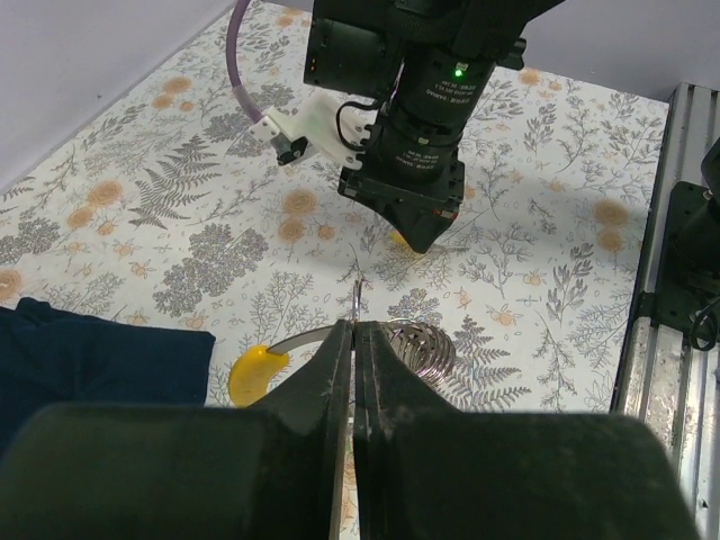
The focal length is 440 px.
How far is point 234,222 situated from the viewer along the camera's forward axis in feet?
1.622

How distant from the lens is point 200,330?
0.424 metres

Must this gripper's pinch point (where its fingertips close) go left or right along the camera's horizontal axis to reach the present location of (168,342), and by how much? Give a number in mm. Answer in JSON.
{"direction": "left", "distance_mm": 166}

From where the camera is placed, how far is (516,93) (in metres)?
0.610

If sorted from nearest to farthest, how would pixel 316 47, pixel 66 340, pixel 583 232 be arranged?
pixel 316 47
pixel 66 340
pixel 583 232

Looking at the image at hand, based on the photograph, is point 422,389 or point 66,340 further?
point 66,340

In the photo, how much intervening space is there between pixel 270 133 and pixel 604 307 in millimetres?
355

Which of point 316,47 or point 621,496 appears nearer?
point 621,496

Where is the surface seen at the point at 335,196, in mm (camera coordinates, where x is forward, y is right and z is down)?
(512, -32, -94)

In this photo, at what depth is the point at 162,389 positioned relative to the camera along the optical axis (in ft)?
1.175

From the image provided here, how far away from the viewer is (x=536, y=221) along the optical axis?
0.489 m

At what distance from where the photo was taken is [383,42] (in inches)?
10.34

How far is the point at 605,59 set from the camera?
639mm

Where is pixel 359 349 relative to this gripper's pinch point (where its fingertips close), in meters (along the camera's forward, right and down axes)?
(-0.034, 0.003, 0.001)

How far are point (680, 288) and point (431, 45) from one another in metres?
0.355

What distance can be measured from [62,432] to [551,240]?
19.69 inches

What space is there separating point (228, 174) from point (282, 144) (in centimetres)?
21.9

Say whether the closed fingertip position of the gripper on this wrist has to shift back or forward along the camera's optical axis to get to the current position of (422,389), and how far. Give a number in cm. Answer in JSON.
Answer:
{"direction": "back", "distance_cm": 6.3}

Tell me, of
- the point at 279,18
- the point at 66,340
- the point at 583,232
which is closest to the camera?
the point at 66,340

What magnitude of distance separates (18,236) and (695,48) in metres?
0.885

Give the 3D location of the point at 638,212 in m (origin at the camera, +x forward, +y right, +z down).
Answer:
(0.494, 0.314, -0.074)

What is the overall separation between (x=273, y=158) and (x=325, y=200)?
0.328ft

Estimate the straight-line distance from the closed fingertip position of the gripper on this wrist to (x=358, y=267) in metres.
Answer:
0.312

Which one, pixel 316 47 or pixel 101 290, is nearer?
pixel 316 47

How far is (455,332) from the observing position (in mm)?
418

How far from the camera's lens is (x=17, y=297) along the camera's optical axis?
0.445 metres

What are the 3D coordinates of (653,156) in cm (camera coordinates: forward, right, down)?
(54.0, 36.3, -14.9)
